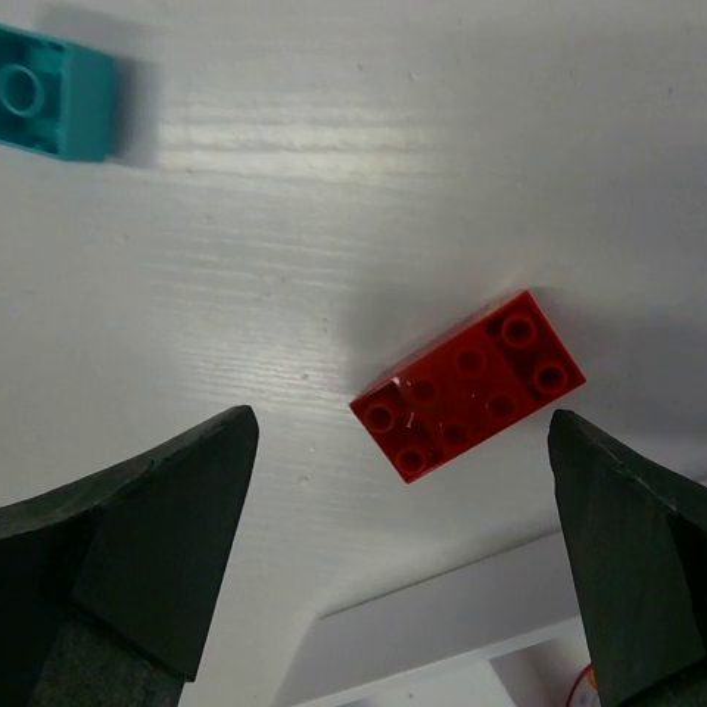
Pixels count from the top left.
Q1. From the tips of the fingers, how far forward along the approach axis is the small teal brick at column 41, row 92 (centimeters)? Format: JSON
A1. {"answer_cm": 6.8}

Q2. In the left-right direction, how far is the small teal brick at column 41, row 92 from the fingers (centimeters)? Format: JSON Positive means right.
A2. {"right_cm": -9.6}

